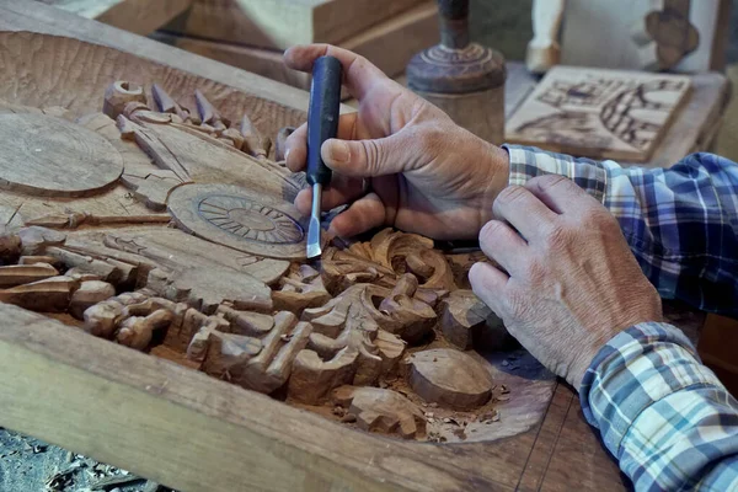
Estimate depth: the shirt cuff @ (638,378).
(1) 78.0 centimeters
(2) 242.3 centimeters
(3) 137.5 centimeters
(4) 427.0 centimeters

1

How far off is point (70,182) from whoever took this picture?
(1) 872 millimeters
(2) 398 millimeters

1

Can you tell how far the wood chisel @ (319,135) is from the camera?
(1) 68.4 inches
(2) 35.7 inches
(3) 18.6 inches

2

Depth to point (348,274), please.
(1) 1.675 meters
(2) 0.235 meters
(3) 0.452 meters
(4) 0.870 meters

4

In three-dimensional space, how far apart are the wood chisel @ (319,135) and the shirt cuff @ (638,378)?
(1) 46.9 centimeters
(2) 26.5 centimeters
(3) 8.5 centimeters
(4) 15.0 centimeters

2

